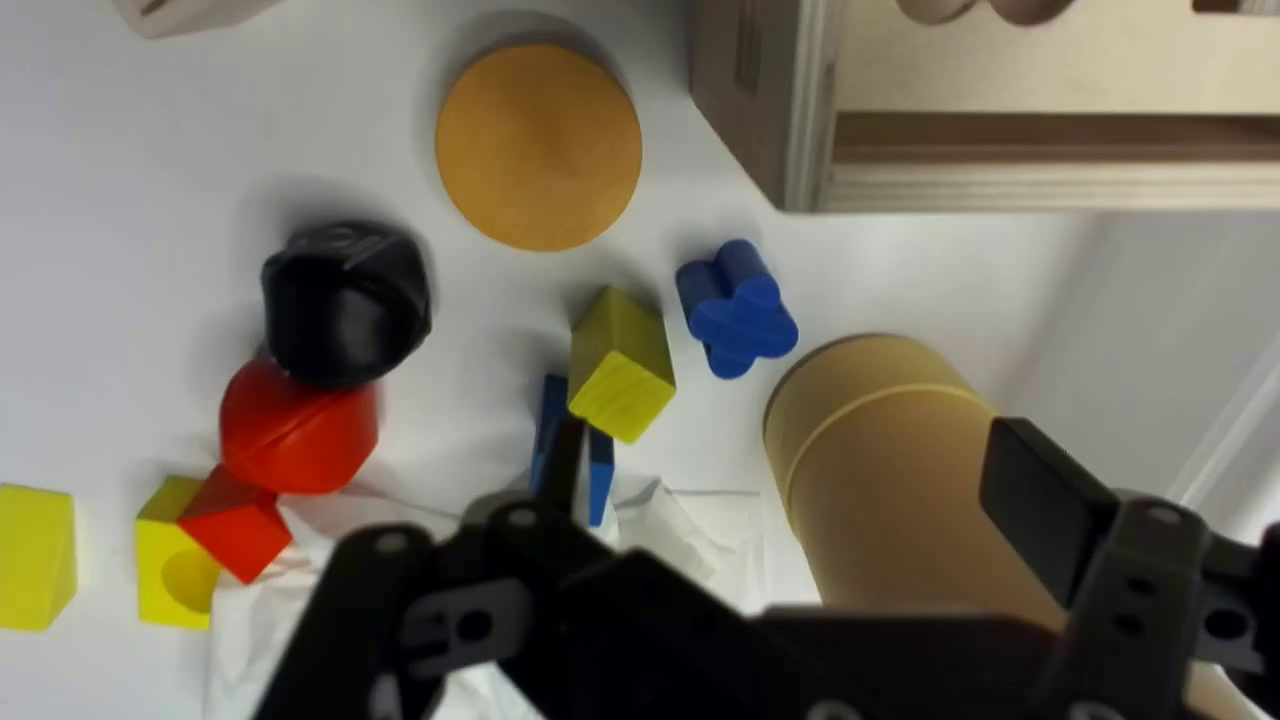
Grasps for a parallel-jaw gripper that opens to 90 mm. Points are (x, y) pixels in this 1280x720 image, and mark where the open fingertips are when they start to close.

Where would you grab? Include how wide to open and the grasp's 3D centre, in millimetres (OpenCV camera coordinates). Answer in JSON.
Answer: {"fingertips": [[514, 257], [557, 10]], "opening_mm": 89, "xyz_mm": [-40, -79, 263]}

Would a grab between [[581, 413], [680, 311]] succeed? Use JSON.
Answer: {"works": true}

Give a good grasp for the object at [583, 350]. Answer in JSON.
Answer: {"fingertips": [[529, 307], [702, 400]]}

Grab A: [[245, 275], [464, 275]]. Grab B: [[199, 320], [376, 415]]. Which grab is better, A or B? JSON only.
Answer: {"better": "A", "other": "misses"}

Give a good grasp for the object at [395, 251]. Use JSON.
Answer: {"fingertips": [[249, 229], [446, 345]]}

